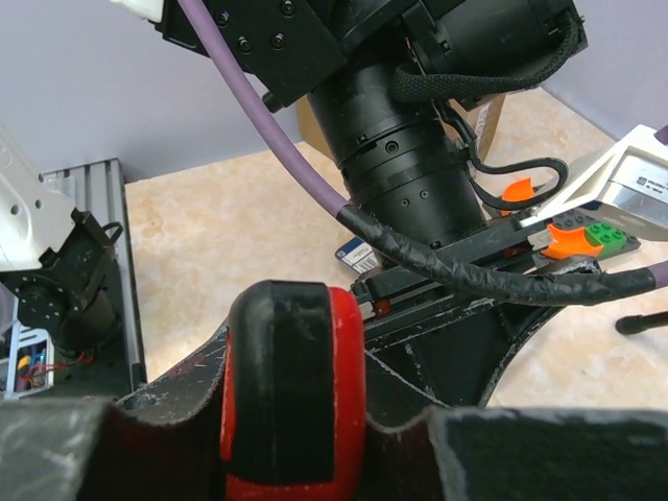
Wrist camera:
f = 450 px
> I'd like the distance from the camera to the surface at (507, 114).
Roughly 0.744 metres
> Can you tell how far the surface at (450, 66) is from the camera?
Roughly 0.190 metres
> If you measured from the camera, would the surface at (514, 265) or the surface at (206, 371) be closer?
The surface at (206, 371)
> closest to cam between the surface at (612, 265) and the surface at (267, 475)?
The surface at (267, 475)
